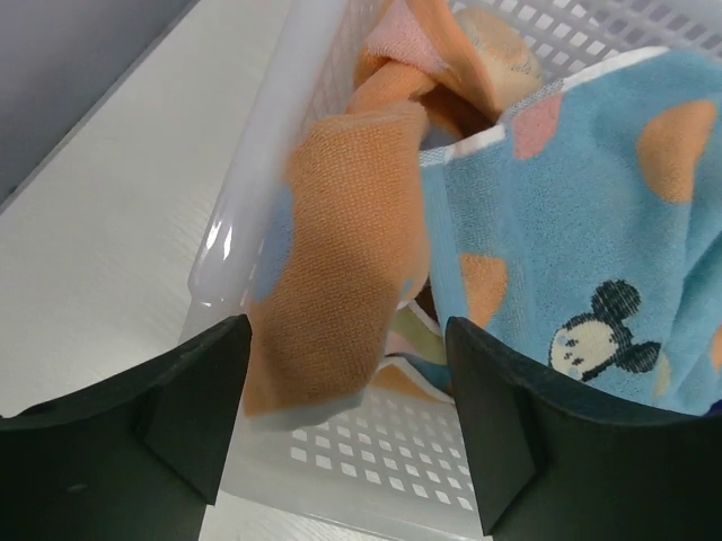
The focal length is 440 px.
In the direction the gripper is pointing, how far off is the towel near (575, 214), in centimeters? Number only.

7.3

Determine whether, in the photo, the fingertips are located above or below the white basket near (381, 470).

above

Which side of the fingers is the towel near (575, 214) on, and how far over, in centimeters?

right: 10.7

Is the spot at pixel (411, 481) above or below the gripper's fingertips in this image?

below

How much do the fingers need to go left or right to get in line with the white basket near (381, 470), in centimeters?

right: 1.3

